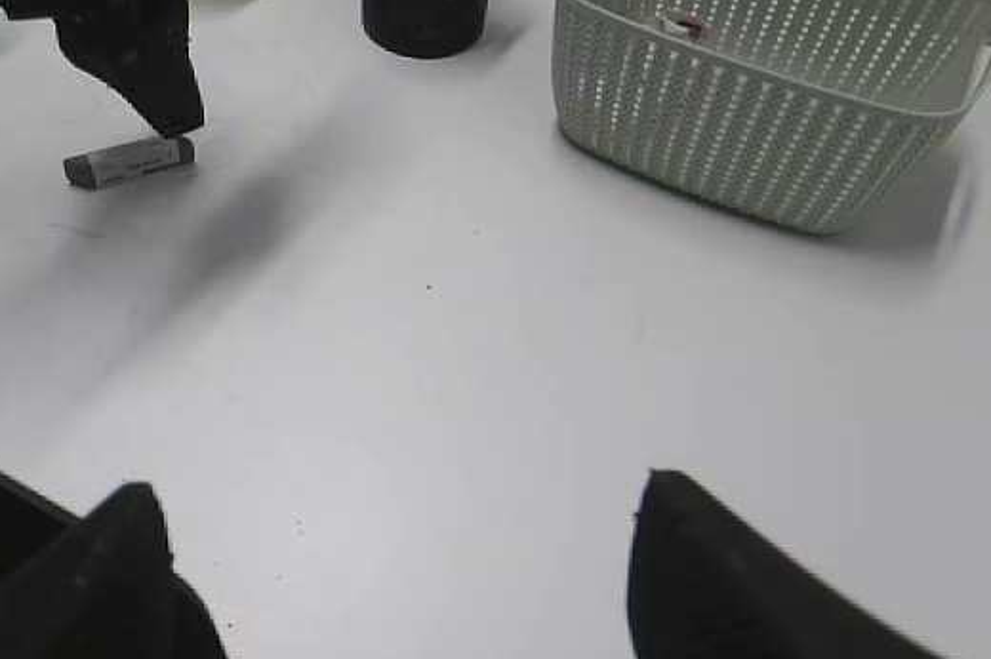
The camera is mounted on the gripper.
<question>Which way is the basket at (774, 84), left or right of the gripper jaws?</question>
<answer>Right</answer>
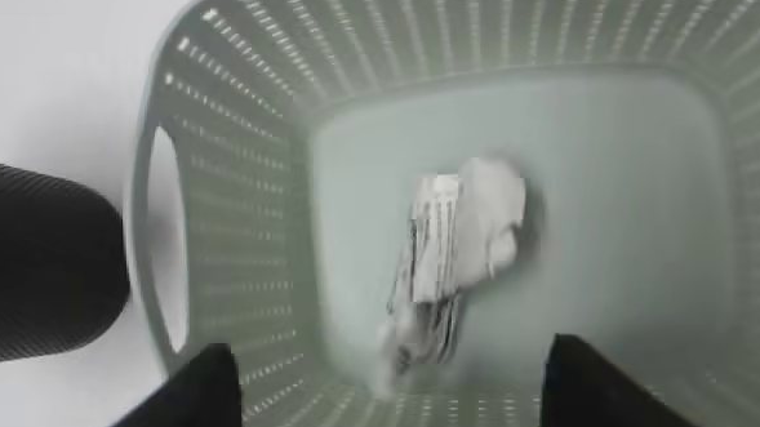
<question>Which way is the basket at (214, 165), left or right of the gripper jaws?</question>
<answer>Left</answer>
